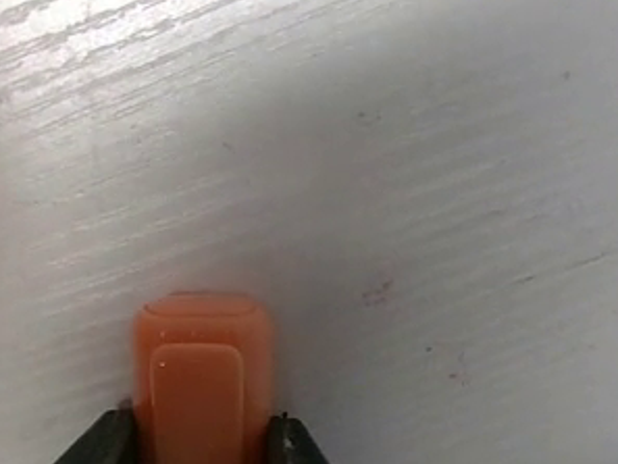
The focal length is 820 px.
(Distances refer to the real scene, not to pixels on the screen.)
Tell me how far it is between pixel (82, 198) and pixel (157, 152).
1.5 centimeters
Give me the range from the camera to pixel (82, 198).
13.7 centimeters
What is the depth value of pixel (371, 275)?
14.3 centimeters
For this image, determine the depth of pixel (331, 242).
14.1 centimeters
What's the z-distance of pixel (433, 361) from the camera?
14.6 centimeters
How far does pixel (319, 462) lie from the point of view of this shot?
11.4 centimeters
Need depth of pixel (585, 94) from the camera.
13.9 centimeters
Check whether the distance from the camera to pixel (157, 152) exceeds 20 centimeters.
no
